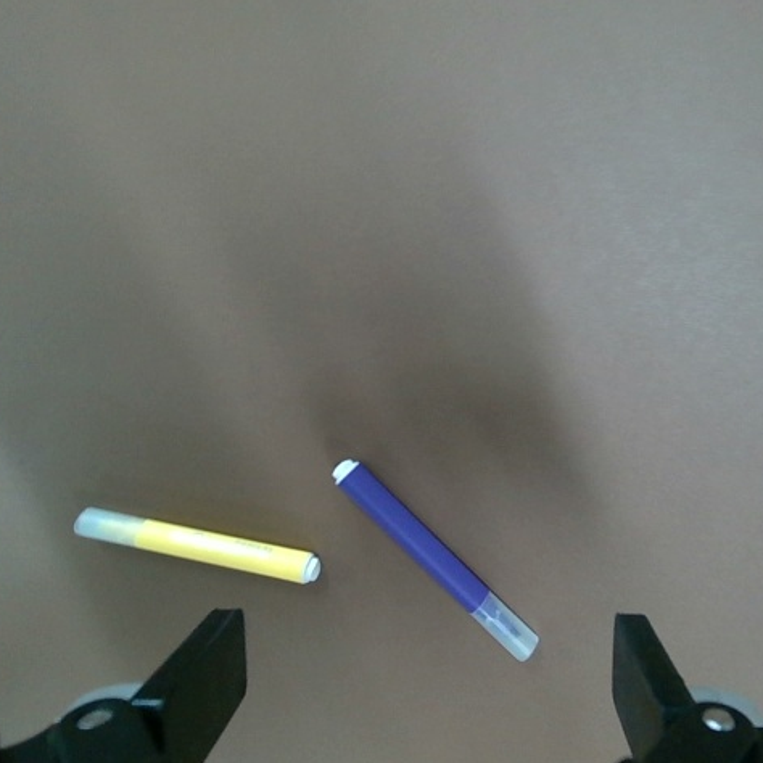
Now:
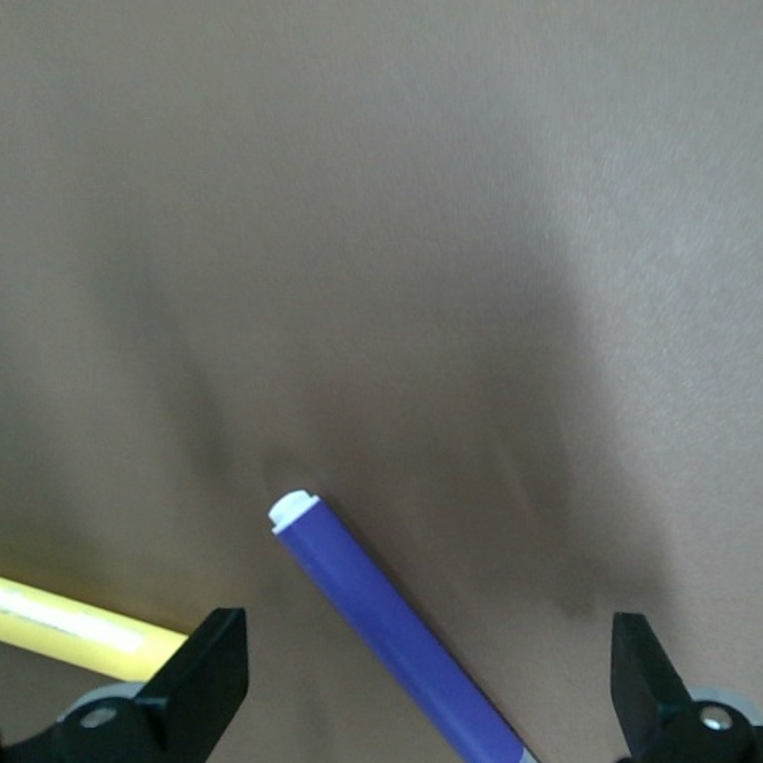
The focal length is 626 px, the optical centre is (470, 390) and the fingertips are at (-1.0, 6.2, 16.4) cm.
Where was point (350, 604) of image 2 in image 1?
[384, 523]
